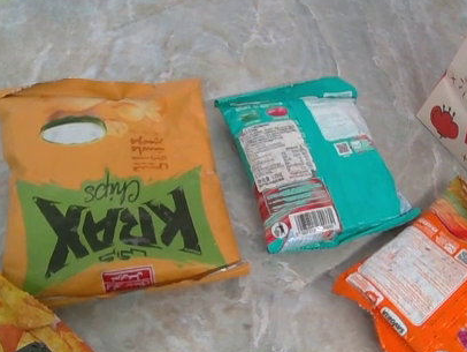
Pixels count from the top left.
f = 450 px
1. The Krax packet near column 110, row 202 — how wide is it in reality? (in millimetres) Roughly is fine.
141 millimeters
2. I'd like the distance from the camera to the teal packet near column 312, row 168. (in millimetres) Roughly is fine.
349 millimeters
3. Now find how far the teal packet near column 312, row 168 is from the orange packet near column 462, row 288. (in millimetres) Roughly is fine.
139 millimeters
4. Need depth of the orange packet near column 462, row 288 from the camera. (in millimetres) Roughly is fine.
319 millimeters
